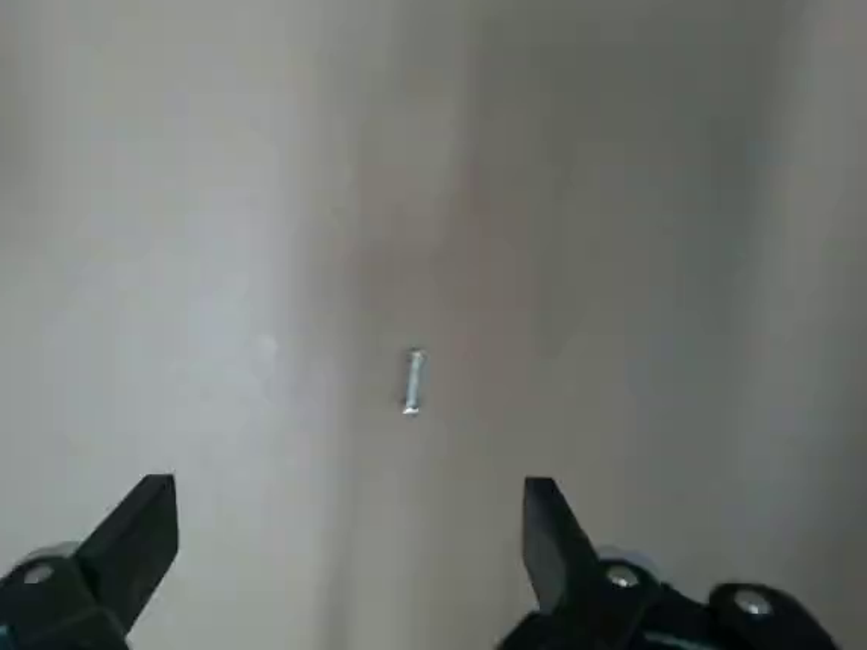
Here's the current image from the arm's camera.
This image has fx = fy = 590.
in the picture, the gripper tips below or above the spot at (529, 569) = above
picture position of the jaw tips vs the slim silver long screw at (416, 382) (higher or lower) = lower
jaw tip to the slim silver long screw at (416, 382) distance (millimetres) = 159
